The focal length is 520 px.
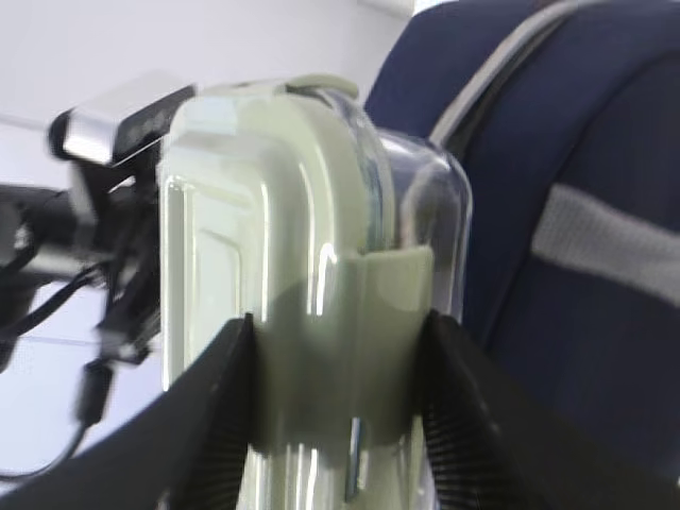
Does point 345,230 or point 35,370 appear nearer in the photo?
point 345,230

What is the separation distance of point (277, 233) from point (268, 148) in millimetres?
19

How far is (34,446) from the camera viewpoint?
1.07 metres

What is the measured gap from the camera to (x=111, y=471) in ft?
0.21

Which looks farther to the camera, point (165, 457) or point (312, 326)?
point (312, 326)

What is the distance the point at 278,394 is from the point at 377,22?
1042mm

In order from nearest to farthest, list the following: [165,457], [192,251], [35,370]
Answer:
[165,457] < [192,251] < [35,370]

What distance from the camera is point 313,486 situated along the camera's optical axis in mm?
105

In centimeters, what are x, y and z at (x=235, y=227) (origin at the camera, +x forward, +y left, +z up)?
(11.9, 2.4, 0.2)

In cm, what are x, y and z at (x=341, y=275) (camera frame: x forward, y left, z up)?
(9.6, 0.0, -0.7)

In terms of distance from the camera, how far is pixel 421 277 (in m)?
0.10

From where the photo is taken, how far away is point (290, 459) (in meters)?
0.11

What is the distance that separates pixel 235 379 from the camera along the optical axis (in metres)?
0.09

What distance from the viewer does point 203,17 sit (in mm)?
946

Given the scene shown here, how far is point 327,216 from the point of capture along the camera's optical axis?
9.7cm

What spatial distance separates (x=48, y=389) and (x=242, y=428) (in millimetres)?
1161

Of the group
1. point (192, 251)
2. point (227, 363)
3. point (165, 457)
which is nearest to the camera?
point (165, 457)

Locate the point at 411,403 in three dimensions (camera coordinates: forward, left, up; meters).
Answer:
(0.108, -0.014, -0.035)

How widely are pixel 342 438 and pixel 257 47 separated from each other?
0.97m

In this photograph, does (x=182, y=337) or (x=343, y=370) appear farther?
(x=182, y=337)

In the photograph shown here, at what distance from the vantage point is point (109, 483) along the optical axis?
0.06m

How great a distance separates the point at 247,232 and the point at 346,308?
0.099 ft

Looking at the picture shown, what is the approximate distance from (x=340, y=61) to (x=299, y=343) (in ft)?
3.25
